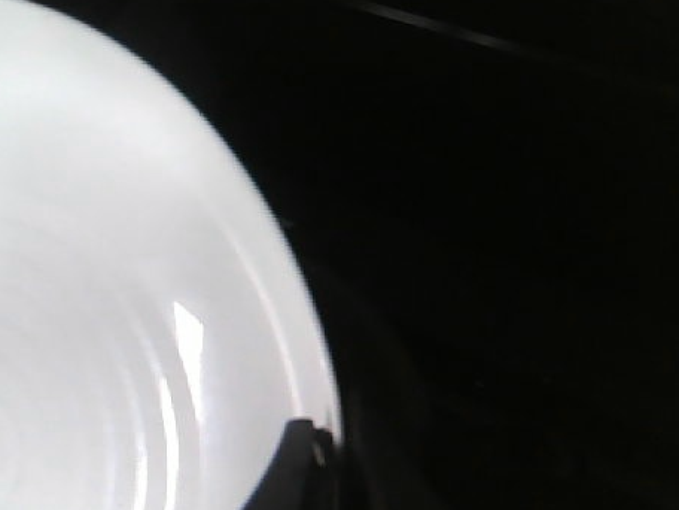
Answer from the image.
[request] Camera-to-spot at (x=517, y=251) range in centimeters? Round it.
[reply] 20 cm
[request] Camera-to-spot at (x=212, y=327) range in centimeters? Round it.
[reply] 13 cm
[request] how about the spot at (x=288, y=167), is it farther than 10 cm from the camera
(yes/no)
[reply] yes
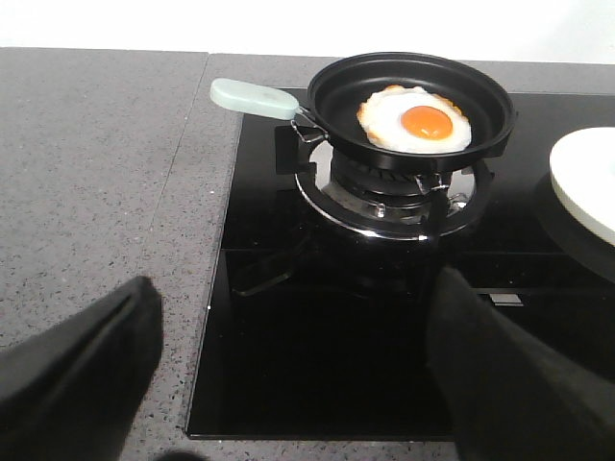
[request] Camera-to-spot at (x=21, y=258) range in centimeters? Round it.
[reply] 36 cm
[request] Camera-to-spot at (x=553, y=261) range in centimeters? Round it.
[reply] 37 cm
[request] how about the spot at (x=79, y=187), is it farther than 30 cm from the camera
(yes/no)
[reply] yes
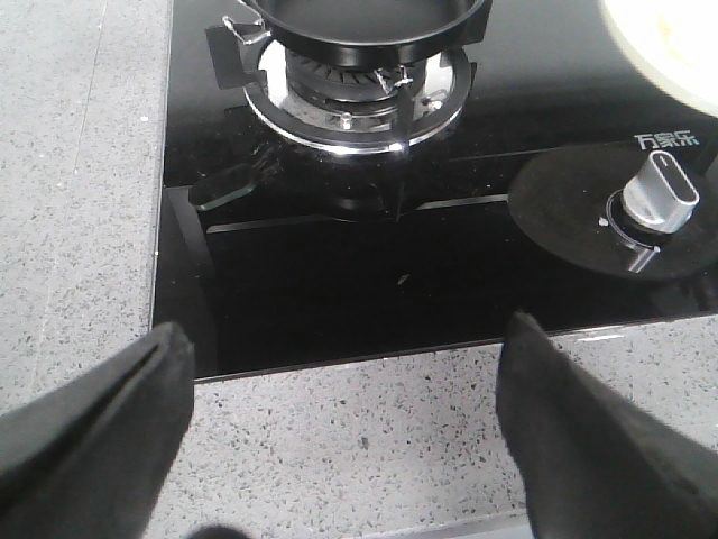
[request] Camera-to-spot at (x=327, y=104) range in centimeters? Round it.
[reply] 40 cm
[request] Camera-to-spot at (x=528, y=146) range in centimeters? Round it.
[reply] 40 cm
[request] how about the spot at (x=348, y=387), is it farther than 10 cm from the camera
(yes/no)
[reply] yes
